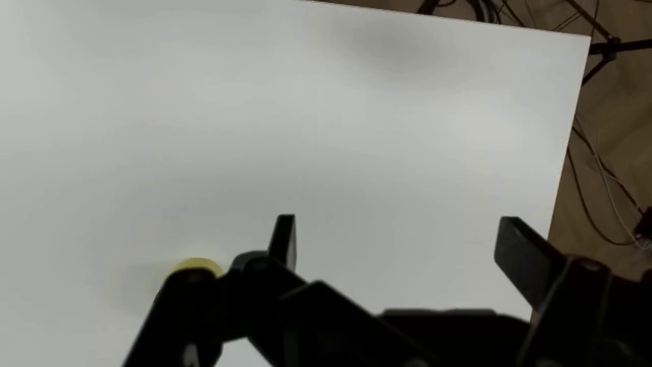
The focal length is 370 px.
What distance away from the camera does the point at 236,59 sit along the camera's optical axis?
0.546 m

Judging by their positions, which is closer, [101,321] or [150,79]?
[150,79]

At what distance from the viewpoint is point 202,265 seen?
603mm

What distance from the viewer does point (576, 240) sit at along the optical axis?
185.9cm

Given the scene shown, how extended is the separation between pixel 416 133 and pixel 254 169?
0.901 ft

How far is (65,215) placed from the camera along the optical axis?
0.552 m

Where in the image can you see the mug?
[199,263]

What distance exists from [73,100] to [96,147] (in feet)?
0.227

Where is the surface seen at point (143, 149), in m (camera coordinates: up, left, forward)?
(0.053, 0.271, 0.551)

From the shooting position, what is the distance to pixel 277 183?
60.3 centimetres

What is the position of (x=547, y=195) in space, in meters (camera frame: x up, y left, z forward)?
(-0.019, -0.416, 0.709)

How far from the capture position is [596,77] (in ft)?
5.451

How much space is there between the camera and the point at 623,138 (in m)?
1.765

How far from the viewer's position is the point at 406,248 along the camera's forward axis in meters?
0.679

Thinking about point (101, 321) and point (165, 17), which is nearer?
point (165, 17)

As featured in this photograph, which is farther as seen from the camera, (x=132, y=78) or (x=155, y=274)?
(x=155, y=274)

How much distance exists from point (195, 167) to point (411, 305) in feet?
1.520

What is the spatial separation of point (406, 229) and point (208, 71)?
417mm
